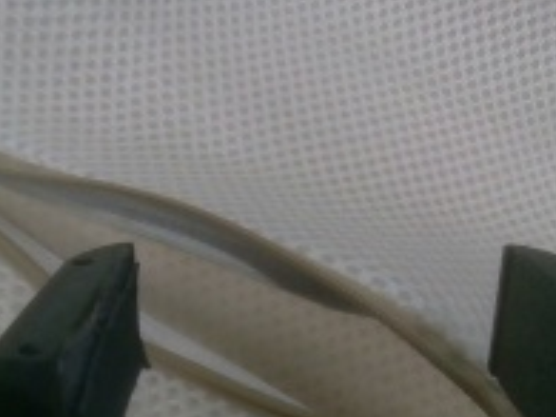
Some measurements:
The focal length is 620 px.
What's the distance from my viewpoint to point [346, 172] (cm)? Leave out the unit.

17.9

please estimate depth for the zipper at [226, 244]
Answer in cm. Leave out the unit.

13.6

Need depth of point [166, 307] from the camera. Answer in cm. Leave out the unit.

13.8

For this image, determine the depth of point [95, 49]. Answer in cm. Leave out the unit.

17.5

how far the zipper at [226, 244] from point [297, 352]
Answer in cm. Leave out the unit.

2.8

